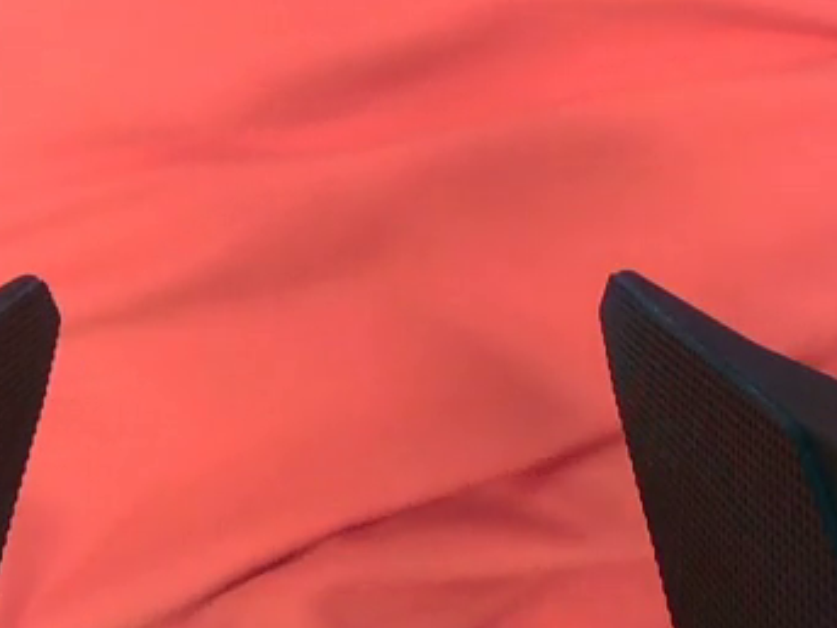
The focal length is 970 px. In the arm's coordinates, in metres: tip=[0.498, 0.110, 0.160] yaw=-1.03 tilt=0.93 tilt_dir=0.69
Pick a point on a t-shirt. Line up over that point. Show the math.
T-shirt: at (305, 120)
Going straight down, the gripper lands at: (435, 257)
Error right in the picture ≈ -0.040 m
Error up in the picture ≈ 0.043 m
Picture right, in the arm's axes = (cos(yaw), sin(yaw)) = (cos(-1.03), sin(-1.03)) = (0.515, -0.857)
Picture up, in the arm's axes = (-sin(yaw), cos(yaw)) = (0.857, 0.515)
Move = error right * picture right + error up * picture up = -0.040 * (0.515, -0.857) + 0.043 * (0.857, 0.515) = (0.016, 0.056) m
Goal = tip + move = (0.498, 0.110) + (0.016, 0.056) = (0.514, 0.166) m
Length of the move = sqrt(0.016^2 + 0.056^2) = 0.058 m
Lined up before the move (within 0.02 m)? 0.058 >= 0.02, so no
